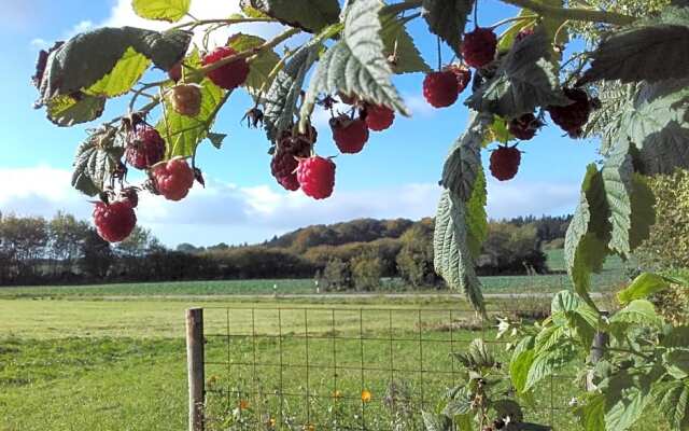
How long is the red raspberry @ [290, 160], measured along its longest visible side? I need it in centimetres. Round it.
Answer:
Roughly 2 cm.
